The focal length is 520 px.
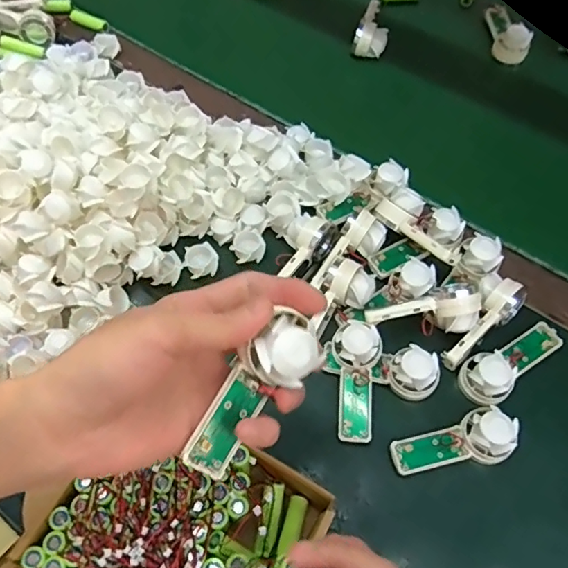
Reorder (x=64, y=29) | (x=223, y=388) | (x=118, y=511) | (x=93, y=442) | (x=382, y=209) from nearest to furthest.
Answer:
(x=93, y=442), (x=223, y=388), (x=118, y=511), (x=382, y=209), (x=64, y=29)

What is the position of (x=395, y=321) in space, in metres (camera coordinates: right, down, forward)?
(0.088, 0.030, 0.410)

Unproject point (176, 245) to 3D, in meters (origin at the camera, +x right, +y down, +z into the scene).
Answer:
(-0.098, -0.035, 0.477)

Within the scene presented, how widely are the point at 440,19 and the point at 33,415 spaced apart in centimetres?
66.0

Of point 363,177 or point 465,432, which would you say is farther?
point 363,177

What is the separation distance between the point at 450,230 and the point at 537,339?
11.5 centimetres

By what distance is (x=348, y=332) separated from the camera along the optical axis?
39.9cm

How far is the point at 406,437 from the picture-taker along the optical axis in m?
0.395

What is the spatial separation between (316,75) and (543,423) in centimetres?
51.2

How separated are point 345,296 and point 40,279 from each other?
0.818 ft

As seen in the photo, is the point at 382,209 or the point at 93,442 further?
the point at 382,209

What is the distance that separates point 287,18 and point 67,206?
42.9 cm

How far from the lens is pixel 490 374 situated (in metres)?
0.395

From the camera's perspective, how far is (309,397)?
417 mm

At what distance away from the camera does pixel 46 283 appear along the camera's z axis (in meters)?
0.422

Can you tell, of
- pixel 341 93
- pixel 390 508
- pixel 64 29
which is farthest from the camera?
pixel 341 93

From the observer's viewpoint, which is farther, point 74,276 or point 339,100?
point 339,100

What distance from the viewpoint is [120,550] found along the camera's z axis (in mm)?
311

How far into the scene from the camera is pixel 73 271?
17.05 inches

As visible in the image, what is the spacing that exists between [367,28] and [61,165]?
0.377 meters

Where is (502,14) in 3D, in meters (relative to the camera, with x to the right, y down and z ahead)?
(0.266, -0.328, 0.643)

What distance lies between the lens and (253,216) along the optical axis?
487 millimetres

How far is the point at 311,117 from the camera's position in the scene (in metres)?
0.740
